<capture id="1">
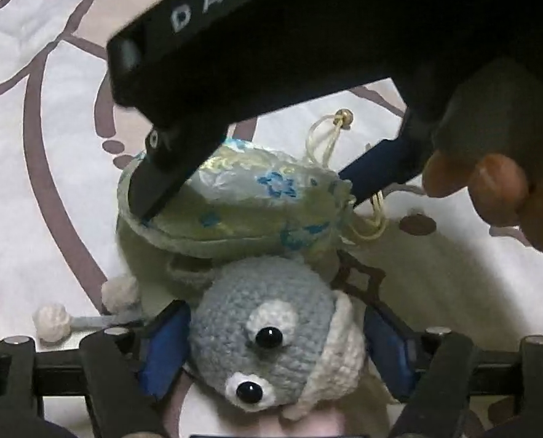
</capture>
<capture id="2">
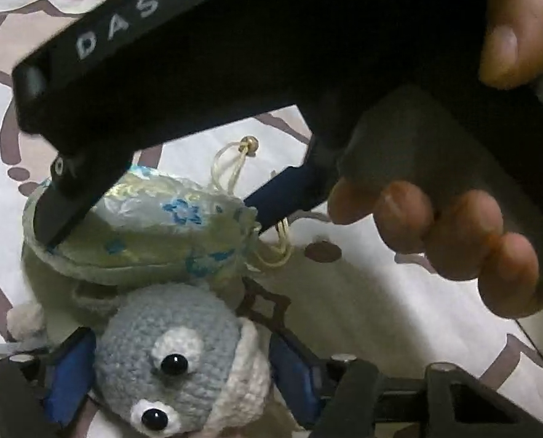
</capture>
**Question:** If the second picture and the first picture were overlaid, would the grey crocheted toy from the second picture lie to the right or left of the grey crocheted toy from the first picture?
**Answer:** left

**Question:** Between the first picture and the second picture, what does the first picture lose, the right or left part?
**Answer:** right

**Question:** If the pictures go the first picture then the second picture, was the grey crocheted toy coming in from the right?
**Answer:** yes

